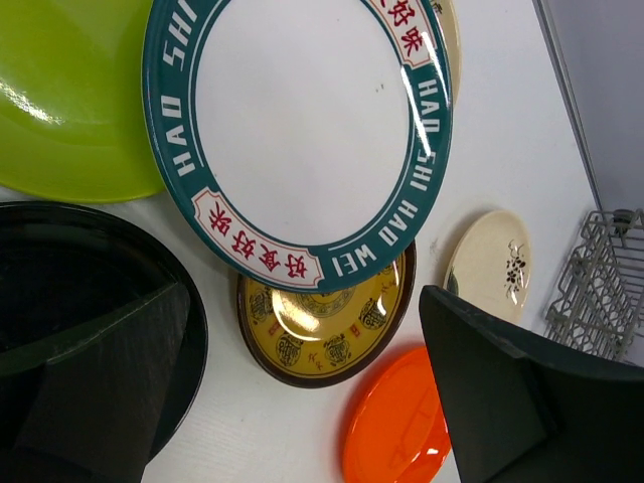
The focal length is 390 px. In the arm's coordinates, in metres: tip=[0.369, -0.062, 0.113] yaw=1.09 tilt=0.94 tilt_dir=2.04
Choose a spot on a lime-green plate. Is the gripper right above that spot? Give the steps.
Lime-green plate: at (71, 101)
Going straight down, the gripper lands at: (236, 267)
Gap right in the picture ≈ -0.059 m
Gap up in the picture ≈ 0.077 m
Picture right, in the arm's axes = (cos(yaw), sin(yaw)) = (cos(1.09), sin(1.09)) = (0.462, 0.887)
Picture up, in the arm's axes = (-sin(yaw), cos(yaw)) = (-0.887, 0.462)
Move = gap right × picture right + gap up × picture up = -0.059 × (0.462, 0.887) + 0.077 × (-0.887, 0.462) = (-0.096, -0.017) m
Target = tip + move = (0.369, -0.062) + (-0.096, -0.017) = (0.273, -0.079) m
Length of the move = √((-0.096)² + (-0.017)²) = 0.097 m
Lined up (within 0.02 m)? 0.097 ≥ 0.02, so no
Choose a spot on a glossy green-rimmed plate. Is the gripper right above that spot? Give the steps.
Glossy green-rimmed plate: at (302, 131)
Going straight down, the gripper lands at: (236, 267)
Gap right in the picture ≈ 0.052 m
Gap up in the picture ≈ 0.070 m
Picture right, in the arm's axes = (cos(yaw), sin(yaw)) = (cos(1.09), sin(1.09)) = (0.462, 0.887)
Picture up, in the arm's axes = (-sin(yaw), cos(yaw)) = (-0.887, 0.462)
Move = gap right × picture right + gap up × picture up = 0.052 × (0.462, 0.887) + 0.070 × (-0.887, 0.462) = (-0.038, 0.078) m
Target = tip + move = (0.369, -0.062) + (-0.038, 0.078) = (0.331, 0.016) m
Length of the move = √((-0.038)² + 0.078²) = 0.087 m
Lined up (within 0.02 m)? 0.087 ≥ 0.02, so no
